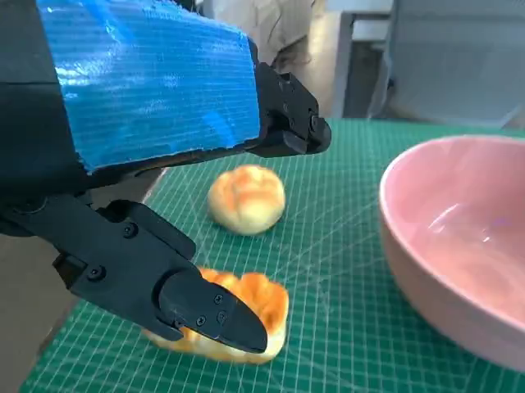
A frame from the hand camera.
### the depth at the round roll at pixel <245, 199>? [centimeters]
Roughly 30.9 centimetres.

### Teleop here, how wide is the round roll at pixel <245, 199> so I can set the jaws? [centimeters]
Roughly 7.8 centimetres.

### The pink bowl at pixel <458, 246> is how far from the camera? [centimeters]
Roughly 28.6 centimetres.

